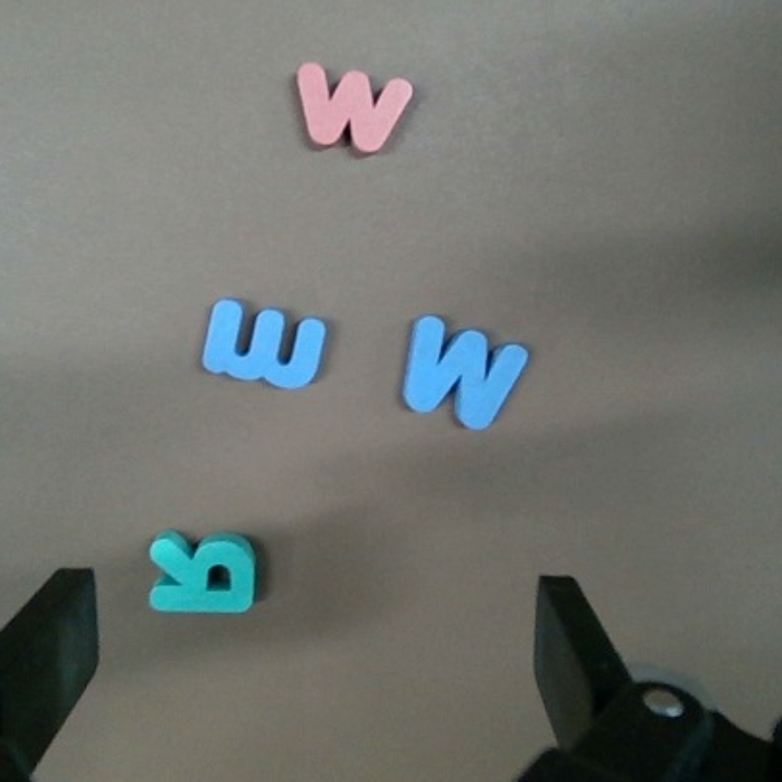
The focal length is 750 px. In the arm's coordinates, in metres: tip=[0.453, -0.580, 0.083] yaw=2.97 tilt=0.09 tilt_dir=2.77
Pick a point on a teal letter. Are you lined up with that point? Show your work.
Teal letter: at (207, 573)
Where the gripper would land: (309, 484)
Error right in the image ≈ -0.035 m
Error up in the image ≈ -0.026 m
Image right, in the arm's axes = (cos(yaw), sin(yaw)) = (cos(2.97), sin(2.97)) = (-0.985, 0.171)
Image up, in the arm's axes = (-sin(yaw), cos(yaw)) = (-0.171, -0.985)
Move = error right × image right + error up × image up = -0.035 × (-0.985, 0.171) + (-0.026) × (-0.171, -0.985) = (0.039, 0.020) m
Target = tip + move = (0.453, -0.580) + (0.039, 0.020) = (0.492, -0.560) m
Distance to move = √(0.039² + 0.020²) = 0.044 m
Lined up (within 0.02 m)? 0.044 ≥ 0.02, so no
